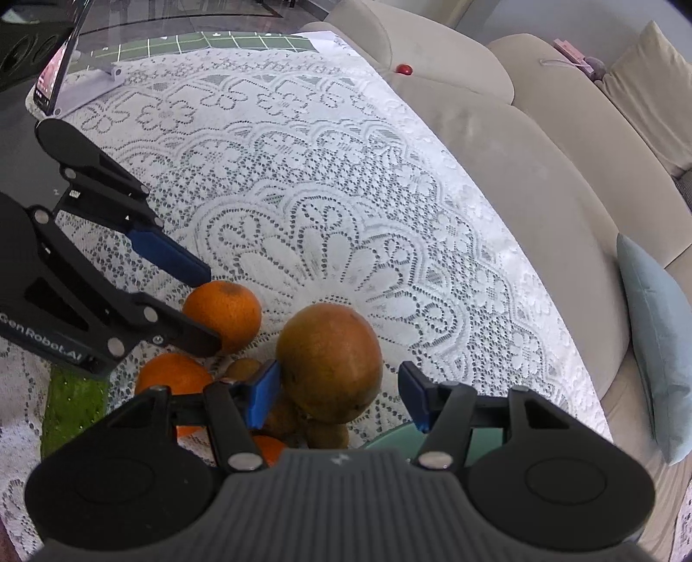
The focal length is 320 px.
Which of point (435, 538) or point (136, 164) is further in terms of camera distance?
point (136, 164)

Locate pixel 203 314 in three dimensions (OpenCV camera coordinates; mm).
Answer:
(-73, 12, 162)

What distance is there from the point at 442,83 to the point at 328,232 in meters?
0.62

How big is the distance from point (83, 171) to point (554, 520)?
0.21 metres

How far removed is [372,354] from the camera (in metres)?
0.17

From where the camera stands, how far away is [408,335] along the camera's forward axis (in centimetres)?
25.1

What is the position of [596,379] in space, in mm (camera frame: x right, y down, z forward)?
(381, 132, 358)

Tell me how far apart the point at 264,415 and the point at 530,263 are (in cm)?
38.3

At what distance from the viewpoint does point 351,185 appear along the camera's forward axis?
1.018 ft

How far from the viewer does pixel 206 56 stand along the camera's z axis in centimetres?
34.8

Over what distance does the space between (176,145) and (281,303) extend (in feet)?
0.62

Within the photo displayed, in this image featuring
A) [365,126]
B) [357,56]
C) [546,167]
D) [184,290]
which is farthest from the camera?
[546,167]

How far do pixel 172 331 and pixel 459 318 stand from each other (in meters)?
0.23

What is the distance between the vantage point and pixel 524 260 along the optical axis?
0.37 m

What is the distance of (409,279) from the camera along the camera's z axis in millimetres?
277

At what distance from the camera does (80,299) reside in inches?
3.71

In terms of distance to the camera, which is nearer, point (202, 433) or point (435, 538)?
point (435, 538)

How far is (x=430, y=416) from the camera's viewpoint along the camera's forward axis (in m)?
0.10

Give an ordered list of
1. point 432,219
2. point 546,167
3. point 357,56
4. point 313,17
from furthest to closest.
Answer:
point 313,17, point 546,167, point 357,56, point 432,219

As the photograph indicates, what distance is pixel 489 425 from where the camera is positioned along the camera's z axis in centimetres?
9.0

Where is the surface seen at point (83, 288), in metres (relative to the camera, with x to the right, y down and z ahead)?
(-0.095, -0.001, 0.093)

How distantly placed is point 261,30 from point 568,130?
5.682ft

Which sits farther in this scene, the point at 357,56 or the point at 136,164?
the point at 357,56
